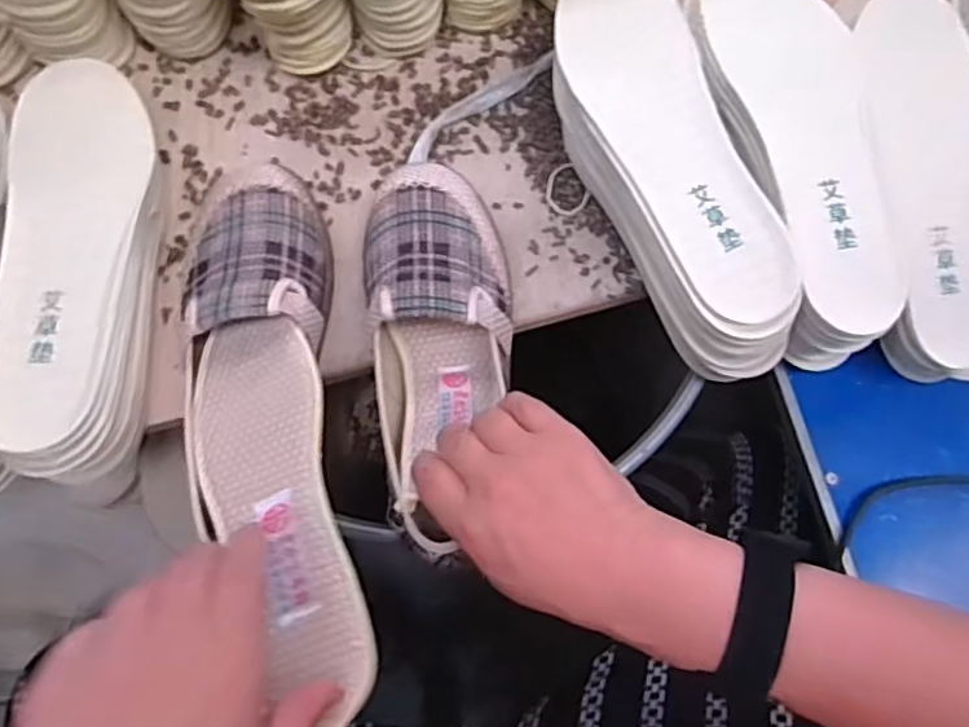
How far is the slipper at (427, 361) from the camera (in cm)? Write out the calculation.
Opposite edges: (407, 162), (453, 555)
Actual size parallel to the image plane ~ 22.9 cm
Size in the image = sqrt((453 - 407)**2 + (555 - 162)**2) = 396 px
Focal length ~ 730 px
Depth = focal length * actual size / size in the image = 730 * 22.9 / 396 = 42.2 cm
